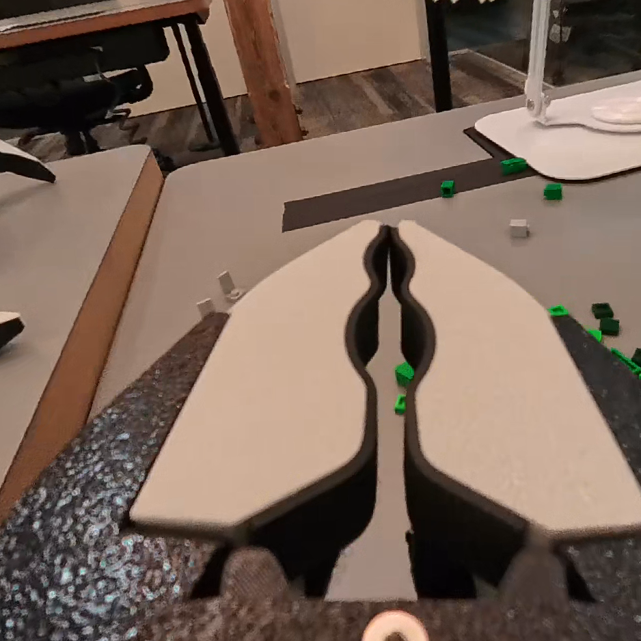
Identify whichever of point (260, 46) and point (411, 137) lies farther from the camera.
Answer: Point (260, 46).
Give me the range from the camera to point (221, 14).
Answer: About 3.23 meters.
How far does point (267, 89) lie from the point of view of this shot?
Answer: About 2.33 meters.
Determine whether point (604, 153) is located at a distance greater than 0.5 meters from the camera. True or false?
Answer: False.
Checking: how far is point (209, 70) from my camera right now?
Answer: About 1.80 meters.
